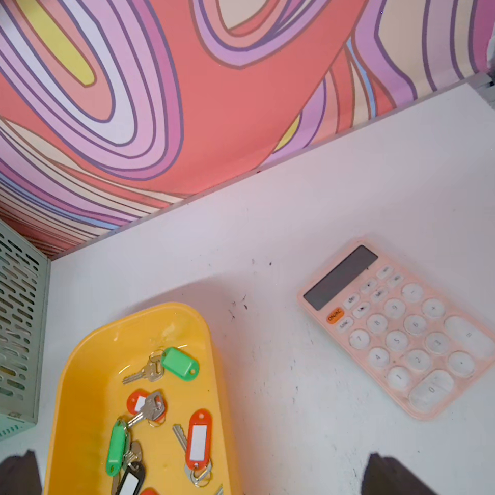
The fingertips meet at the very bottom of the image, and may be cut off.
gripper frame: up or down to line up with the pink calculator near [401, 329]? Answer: down
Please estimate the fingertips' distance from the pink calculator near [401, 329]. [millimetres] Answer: 255
